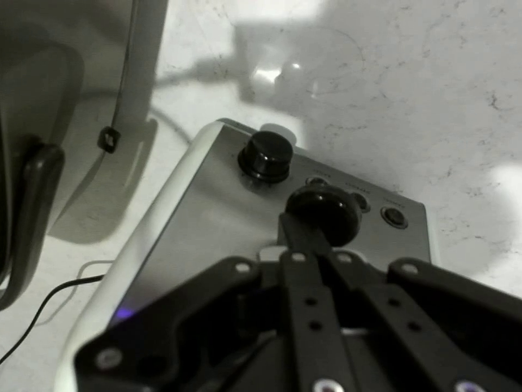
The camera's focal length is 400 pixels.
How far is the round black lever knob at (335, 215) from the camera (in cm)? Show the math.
Real size ≈ 3.0 cm
Edges: (299, 188), (358, 232)
Apparent size = √((358 - 299)² + (232 - 188)²) = 74 px
Distance = focal length × real size / apparent size = 400 × 3.0 / 74 = 16.2 cm
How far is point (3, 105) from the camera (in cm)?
13.3
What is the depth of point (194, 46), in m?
0.243
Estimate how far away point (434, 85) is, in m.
0.217
